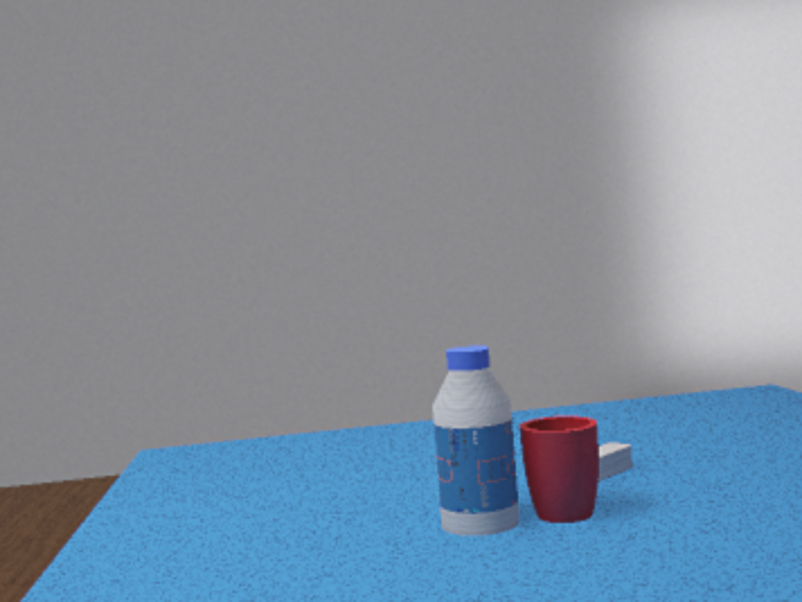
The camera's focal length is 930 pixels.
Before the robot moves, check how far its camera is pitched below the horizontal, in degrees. 4°
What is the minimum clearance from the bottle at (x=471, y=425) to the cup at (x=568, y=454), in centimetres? 0.5 cm
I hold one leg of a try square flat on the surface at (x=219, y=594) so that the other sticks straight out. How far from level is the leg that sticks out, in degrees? 90°
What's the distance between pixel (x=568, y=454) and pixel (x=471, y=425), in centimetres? 6.9 cm
